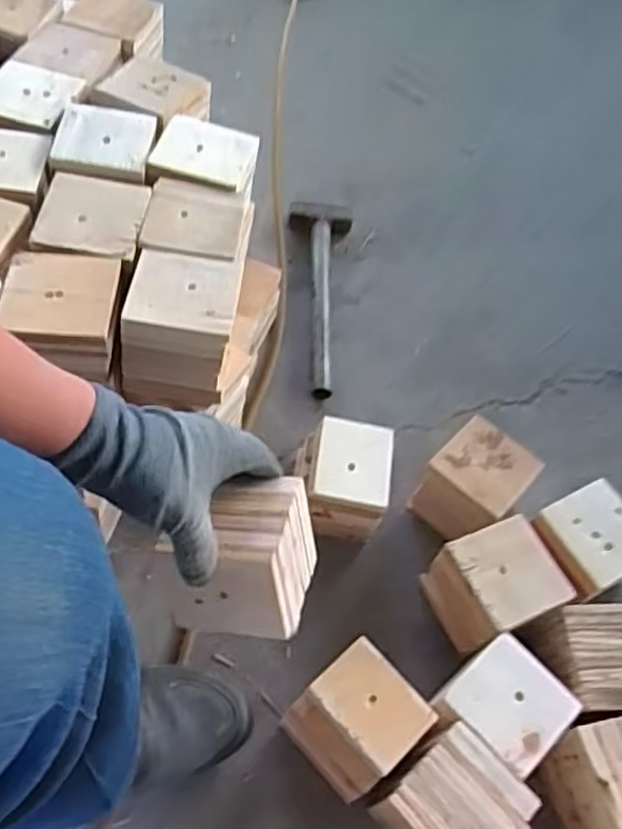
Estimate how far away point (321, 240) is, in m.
0.974
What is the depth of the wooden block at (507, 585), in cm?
73.8
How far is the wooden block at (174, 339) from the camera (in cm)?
65.5
